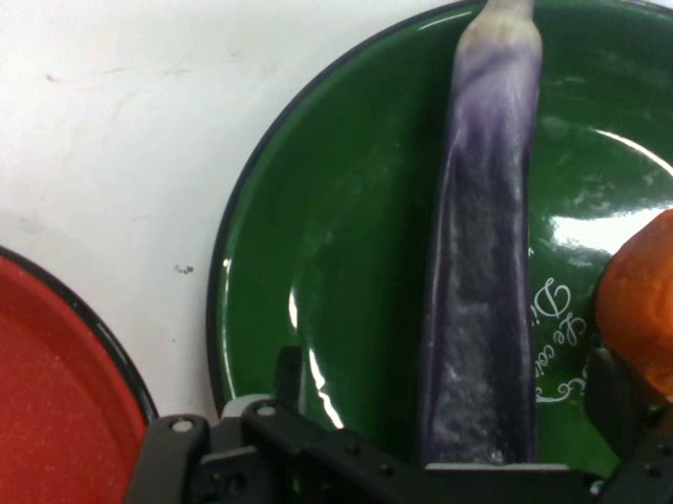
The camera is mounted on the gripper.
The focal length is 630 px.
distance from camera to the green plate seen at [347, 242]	24 centimetres
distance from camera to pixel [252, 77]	26 centimetres
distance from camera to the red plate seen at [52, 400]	24 centimetres
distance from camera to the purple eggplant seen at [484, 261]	20 centimetres
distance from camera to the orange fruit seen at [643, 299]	19 centimetres
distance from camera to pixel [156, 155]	26 centimetres
